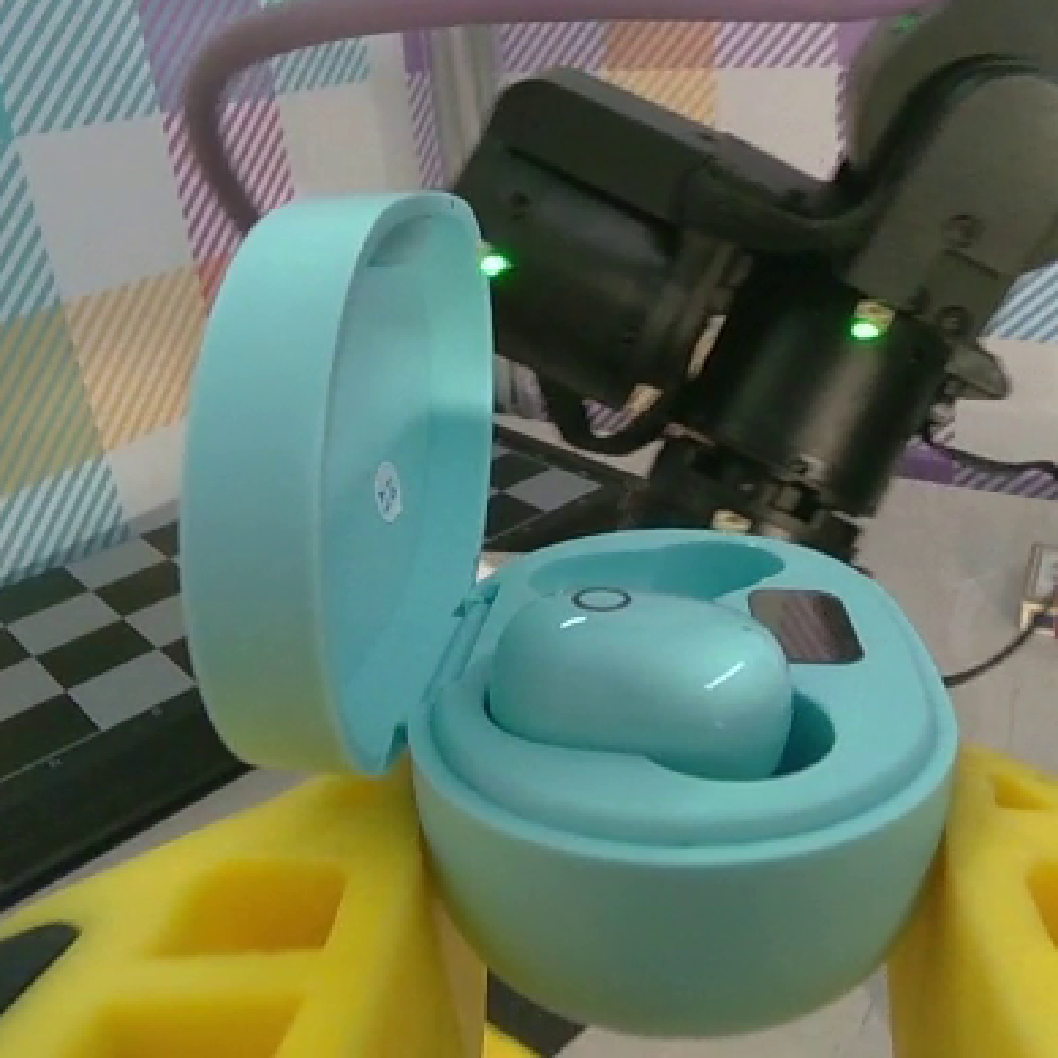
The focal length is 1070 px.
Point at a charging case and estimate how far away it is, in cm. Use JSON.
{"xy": [654, 901], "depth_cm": 5.9}
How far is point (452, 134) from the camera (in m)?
0.820
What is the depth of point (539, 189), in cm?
23.9
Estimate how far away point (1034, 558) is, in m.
0.552
